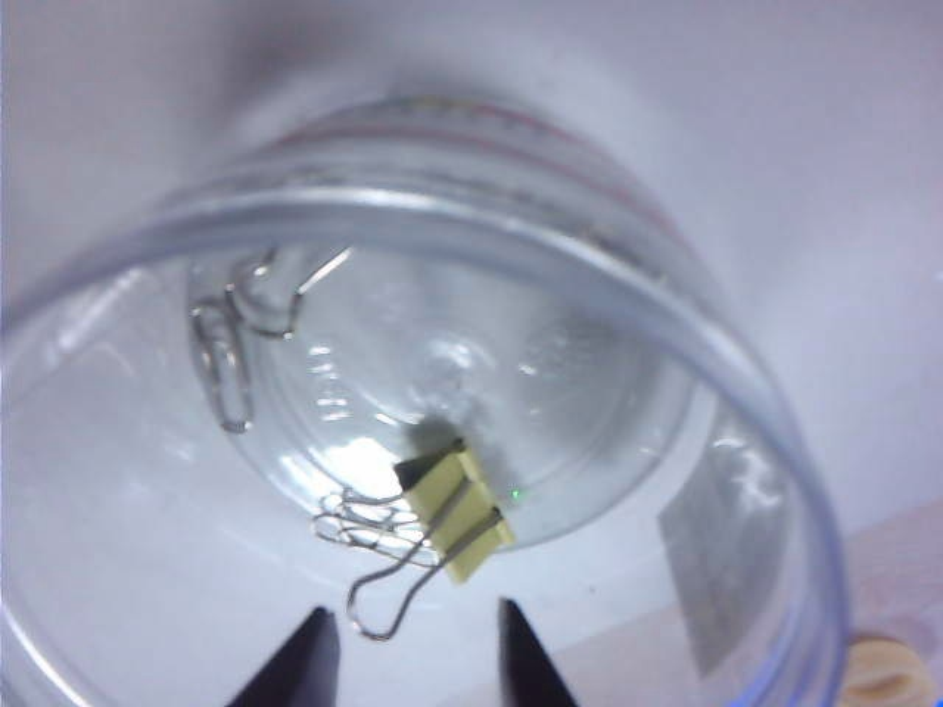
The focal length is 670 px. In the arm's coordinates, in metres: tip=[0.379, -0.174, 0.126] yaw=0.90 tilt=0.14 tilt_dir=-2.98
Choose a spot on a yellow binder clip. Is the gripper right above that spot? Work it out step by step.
Yellow binder clip: pixel (456, 510)
Spot straight below the gripper: (461, 456)
Error right in the image ≈ 0.000 m
Error up in the image ≈ -0.013 m
Image right, in the arm's axes = (cos(yaw), sin(yaw)) = (cos(0.90), sin(0.90)) = (0.622, 0.783)
Image up, in the arm's axes = (-sin(yaw), cos(yaw)) = (-0.783, 0.622)
Move = error right * image right + error up * image up = 0.000 * (0.622, 0.783) + (-0.013) * (-0.783, 0.622) = (0.010, -0.008) m
New position = tip + move = (0.379, -0.174) + (0.010, -0.008) = (0.389, -0.182) m
Length of the move = sqrt(0.010^2 + (-0.008)^2) = 0.013 m
Lined up (within 0.02 m)? 0.013 < 0.02, so yes
